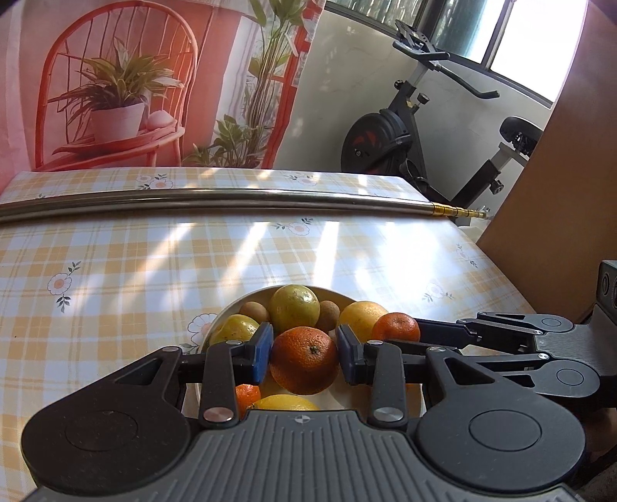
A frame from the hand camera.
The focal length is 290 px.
farther-by pixel 350,99 vs pixel 248,155 = 44.2cm
closest to lens, pixel 435,225 or pixel 64,212 = pixel 64,212
pixel 112,389 depth estimate = 6.0cm
pixel 263,276 distance from viewpoint = 32.5cm
distance between pixel 263,276 and pixel 112,389 = 26.5cm
pixel 397,376 z distance from camera = 8.0cm
pixel 248,155 / pixel 64,212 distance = 78.0cm
